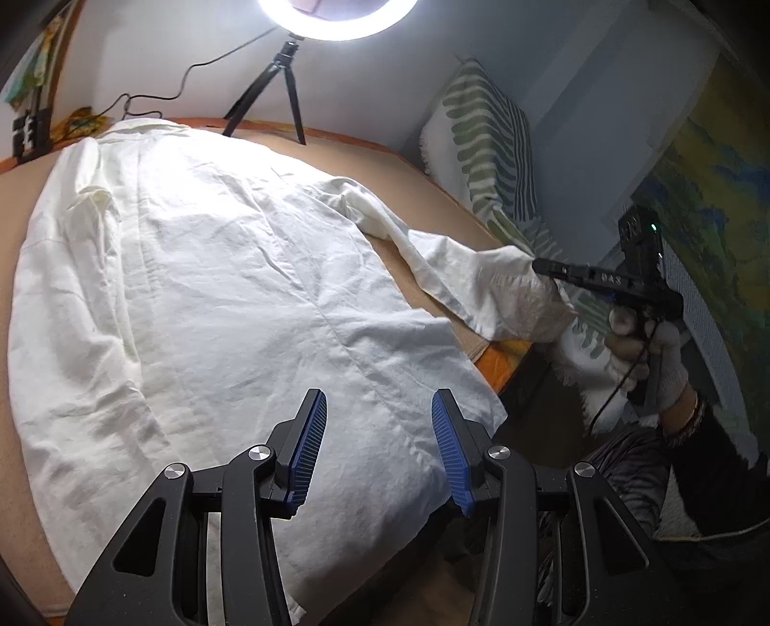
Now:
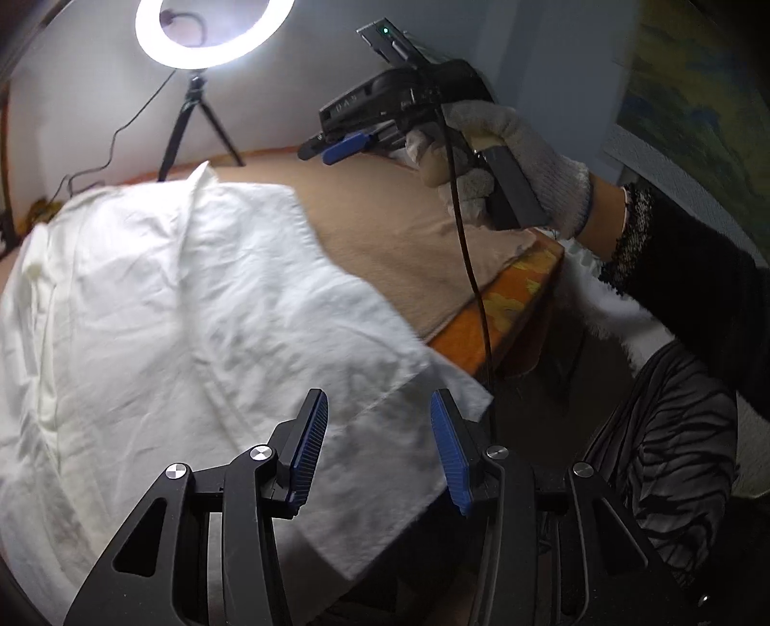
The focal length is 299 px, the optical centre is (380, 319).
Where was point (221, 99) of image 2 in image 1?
[299, 70]
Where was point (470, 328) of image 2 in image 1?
[494, 361]
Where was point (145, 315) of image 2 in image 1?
[250, 290]
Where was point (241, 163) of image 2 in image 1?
[303, 141]
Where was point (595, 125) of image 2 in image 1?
[609, 194]
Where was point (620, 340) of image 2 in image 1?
[580, 389]
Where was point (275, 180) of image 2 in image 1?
[338, 173]
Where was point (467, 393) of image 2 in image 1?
[497, 409]
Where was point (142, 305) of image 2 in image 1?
[242, 277]
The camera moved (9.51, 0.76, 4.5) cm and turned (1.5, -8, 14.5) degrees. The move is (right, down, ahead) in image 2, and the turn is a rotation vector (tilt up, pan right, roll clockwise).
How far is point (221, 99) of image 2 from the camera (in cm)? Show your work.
In image 1: (299, 70)
Lens distortion: too large to triangulate
Depth ≈ 40.5 cm
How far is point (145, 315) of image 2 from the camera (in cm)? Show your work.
In image 1: (250, 290)
Lens distortion: too large to triangulate
Depth ≈ 15.5 cm
